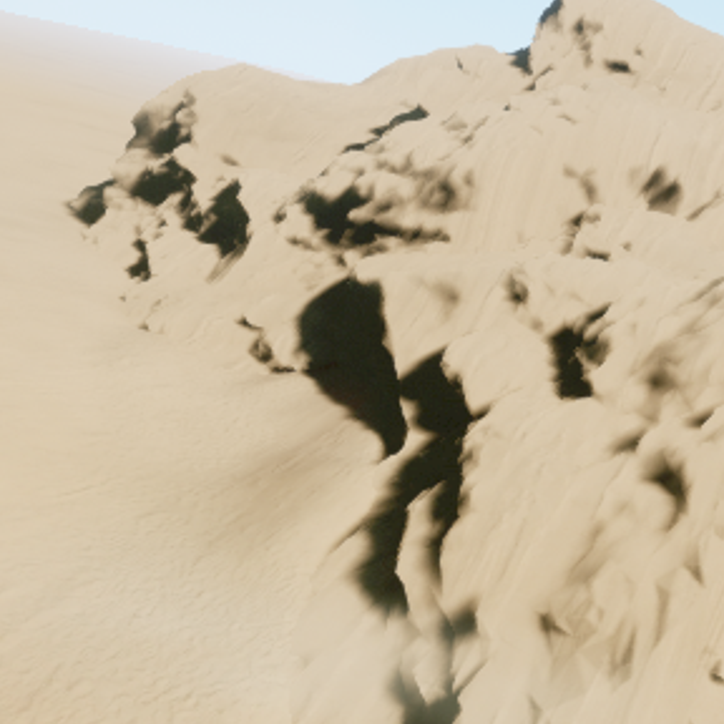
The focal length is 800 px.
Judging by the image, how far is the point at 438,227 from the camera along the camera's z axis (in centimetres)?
4407

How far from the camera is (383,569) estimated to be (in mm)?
25505

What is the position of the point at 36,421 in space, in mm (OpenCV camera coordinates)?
(-12333, 2285, 32529)

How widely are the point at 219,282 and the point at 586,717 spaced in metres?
36.6

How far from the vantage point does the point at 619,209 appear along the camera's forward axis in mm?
43350

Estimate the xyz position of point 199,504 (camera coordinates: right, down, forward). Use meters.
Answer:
(-5.83, 5.26, 30.51)

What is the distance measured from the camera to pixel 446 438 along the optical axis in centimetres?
3083

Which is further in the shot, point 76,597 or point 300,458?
point 300,458

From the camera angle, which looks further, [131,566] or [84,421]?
[84,421]

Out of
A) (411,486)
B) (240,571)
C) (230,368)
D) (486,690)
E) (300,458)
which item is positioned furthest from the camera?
(230,368)

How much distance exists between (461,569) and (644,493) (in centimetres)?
563

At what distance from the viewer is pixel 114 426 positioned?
34955 millimetres

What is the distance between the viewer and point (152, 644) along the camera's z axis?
23321 millimetres

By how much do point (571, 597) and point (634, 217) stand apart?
26679 mm

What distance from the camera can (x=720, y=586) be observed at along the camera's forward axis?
18647mm

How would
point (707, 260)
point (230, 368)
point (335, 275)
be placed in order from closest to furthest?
1. point (707, 260)
2. point (230, 368)
3. point (335, 275)

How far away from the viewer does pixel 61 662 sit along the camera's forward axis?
22260 mm

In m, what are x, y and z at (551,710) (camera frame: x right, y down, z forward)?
(4.50, 8.16, 18.38)

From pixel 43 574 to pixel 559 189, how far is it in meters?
31.4

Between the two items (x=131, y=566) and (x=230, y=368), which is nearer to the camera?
(x=131, y=566)

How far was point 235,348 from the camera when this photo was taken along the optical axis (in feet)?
152

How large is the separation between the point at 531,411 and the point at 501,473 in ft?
13.7

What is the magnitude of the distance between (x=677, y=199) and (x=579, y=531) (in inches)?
1124
